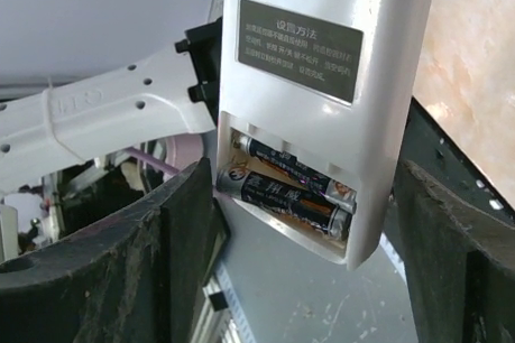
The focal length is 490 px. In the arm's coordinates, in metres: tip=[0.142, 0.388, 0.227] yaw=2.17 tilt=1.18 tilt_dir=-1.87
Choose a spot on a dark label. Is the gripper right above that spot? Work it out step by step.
Dark label: pixel (303, 48)
Going straight down, the gripper lands at: (302, 169)
Offset right in the picture ≈ 0.028 m
Offset up in the picture ≈ 0.035 m
Picture right, in the arm's axes = (cos(yaw), sin(yaw)) = (cos(2.17), sin(2.17)) = (-0.564, 0.826)
Picture up, in the arm's axes = (-sin(yaw), cos(yaw)) = (-0.826, -0.564)
Move = offset right · picture right + offset up · picture up = 0.028 · (-0.564, 0.826) + 0.035 · (-0.826, -0.564) = (-0.045, 0.003) m
New position = tip + move = (0.142, 0.388) + (-0.045, 0.003) = (0.097, 0.391) m
Distance to move = √((-0.045)² + 0.003²) = 0.045 m
Lined up (within 0.02 m)? 0.045 ≥ 0.02, so no
